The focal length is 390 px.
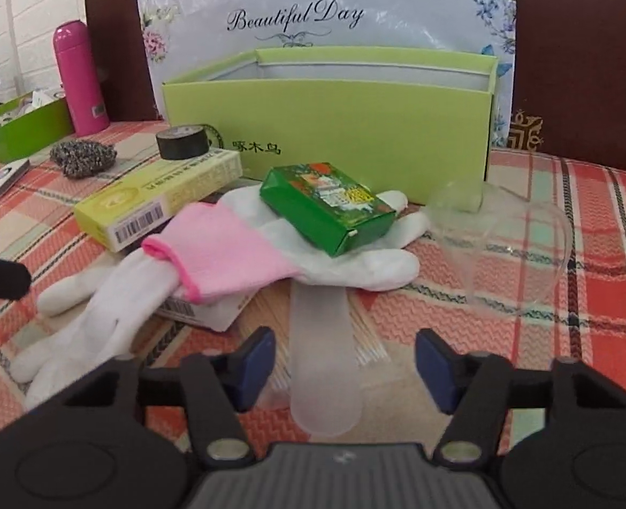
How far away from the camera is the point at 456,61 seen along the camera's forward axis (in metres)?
0.337

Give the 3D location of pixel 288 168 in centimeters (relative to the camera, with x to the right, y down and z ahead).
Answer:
(-1.5, -5.1, 23.2)

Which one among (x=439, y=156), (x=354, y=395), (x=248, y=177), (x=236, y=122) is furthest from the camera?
(x=248, y=177)

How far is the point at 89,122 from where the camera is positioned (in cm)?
55.5

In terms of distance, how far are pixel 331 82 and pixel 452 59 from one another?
0.168 meters

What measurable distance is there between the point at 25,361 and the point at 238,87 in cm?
24.2

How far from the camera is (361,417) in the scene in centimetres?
15.9

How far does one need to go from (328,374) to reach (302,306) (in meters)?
0.043

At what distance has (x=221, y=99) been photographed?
298mm

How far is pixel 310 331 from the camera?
0.190 metres

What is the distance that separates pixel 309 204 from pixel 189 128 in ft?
0.495

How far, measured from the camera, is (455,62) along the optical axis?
13.32 inches

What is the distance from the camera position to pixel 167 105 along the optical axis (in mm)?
329

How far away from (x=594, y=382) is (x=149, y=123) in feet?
1.985

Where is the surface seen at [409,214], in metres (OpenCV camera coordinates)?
(0.063, -0.026, 0.255)

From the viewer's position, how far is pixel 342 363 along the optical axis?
17.7 centimetres

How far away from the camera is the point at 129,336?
0.542 ft

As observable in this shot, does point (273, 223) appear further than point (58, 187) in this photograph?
No

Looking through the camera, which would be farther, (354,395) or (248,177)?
(248,177)

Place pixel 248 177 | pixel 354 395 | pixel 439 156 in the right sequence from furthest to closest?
1. pixel 248 177
2. pixel 439 156
3. pixel 354 395

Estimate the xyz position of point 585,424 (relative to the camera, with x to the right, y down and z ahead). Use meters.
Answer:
(0.047, 0.031, 0.053)

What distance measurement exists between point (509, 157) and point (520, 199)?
3.27 inches

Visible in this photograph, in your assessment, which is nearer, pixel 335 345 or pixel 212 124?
pixel 335 345
